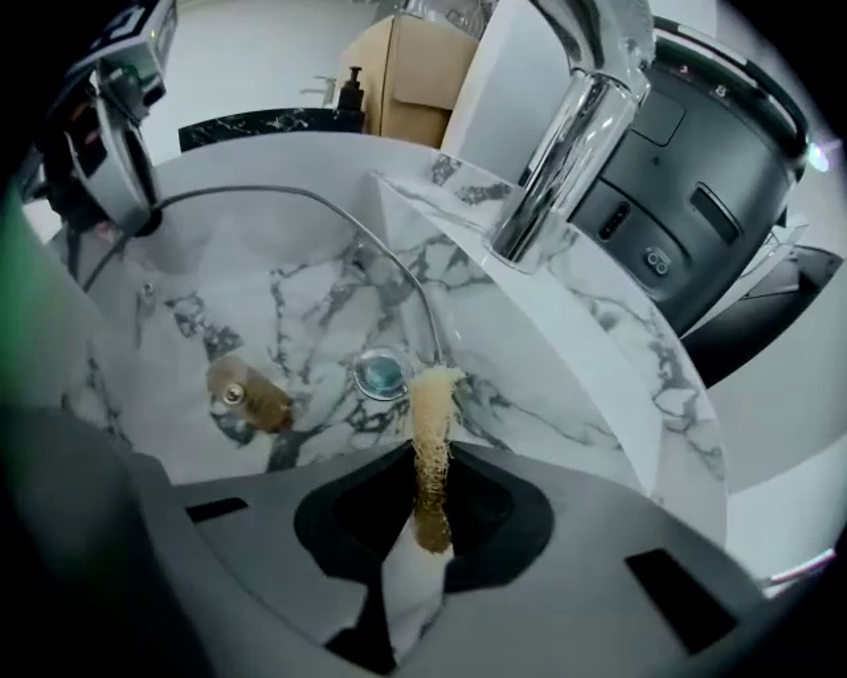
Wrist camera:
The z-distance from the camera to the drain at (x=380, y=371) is 200 mm.
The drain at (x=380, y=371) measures 55 mm across.
